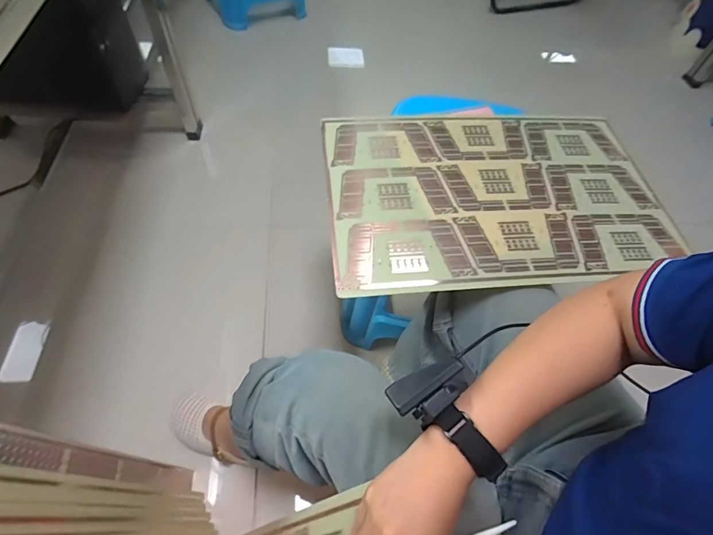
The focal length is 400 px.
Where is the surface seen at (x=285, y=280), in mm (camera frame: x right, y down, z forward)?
(-174, 32, 987)

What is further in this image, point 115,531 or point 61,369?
point 61,369

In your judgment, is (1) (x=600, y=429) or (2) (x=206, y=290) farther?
(2) (x=206, y=290)

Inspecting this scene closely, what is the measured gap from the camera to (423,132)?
66.0 cm

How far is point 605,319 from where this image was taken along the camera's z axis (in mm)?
344

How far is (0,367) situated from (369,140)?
3.754 feet

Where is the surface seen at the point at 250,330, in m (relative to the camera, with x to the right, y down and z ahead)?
(-0.412, 0.246, 1.558)

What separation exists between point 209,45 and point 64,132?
2.890 feet

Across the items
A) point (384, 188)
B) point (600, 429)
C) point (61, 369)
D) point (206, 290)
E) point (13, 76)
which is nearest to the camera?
point (600, 429)

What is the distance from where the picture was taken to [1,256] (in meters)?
1.073

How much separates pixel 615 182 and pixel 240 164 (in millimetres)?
1289

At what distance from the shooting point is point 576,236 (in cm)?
56.6

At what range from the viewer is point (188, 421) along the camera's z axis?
0.769 metres

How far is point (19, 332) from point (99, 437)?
39.1 centimetres

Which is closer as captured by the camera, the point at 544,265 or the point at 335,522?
the point at 335,522

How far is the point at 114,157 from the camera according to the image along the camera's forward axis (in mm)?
1177

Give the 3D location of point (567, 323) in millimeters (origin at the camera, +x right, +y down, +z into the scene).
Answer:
(189, 50, 360)

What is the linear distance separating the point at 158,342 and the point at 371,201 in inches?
45.41

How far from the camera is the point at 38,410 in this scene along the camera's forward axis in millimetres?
1136

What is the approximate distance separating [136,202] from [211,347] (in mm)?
572

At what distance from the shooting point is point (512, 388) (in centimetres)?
35.1

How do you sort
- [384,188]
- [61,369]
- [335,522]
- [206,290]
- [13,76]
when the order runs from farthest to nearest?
[206,290], [61,369], [13,76], [384,188], [335,522]

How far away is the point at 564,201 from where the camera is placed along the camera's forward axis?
59.8cm
